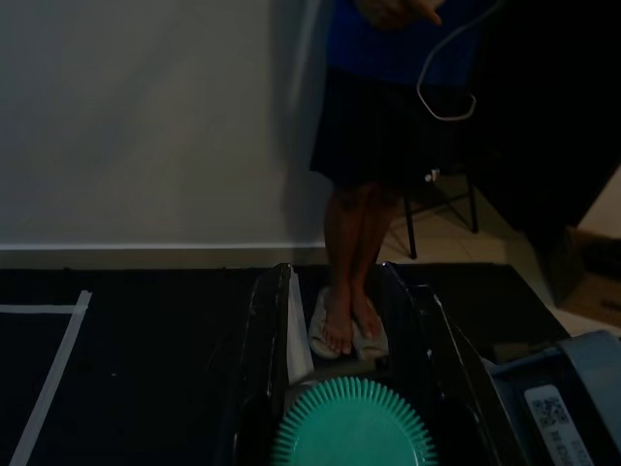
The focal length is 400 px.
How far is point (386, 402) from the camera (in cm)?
7.2
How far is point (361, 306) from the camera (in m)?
1.25
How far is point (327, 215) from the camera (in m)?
1.14
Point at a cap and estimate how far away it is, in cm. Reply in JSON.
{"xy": [354, 426], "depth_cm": 6.8}
